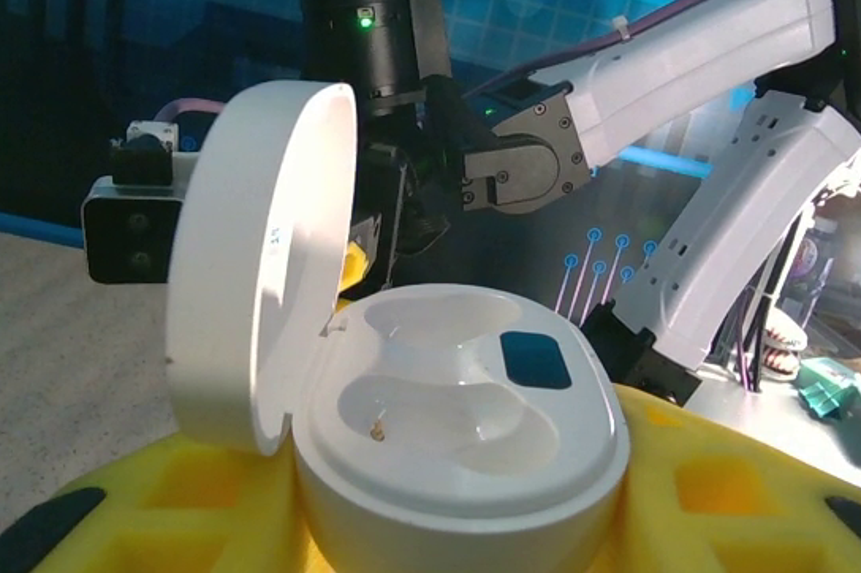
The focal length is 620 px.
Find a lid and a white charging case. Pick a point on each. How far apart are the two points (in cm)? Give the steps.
Lid: at (252, 266), depth ≈ 5.7 cm
White charging case: at (469, 417), depth ≈ 7.2 cm
Gap across the image ≈ 2.8 cm
Depth gap = 7.2 - 5.7 = 1.5 cm
Straight-line distance = √(gap across the image² + depth gap²) = √(2.8² + 1.5²) = 3.2 cm
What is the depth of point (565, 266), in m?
0.766
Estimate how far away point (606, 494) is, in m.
0.063
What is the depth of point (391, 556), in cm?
6.0
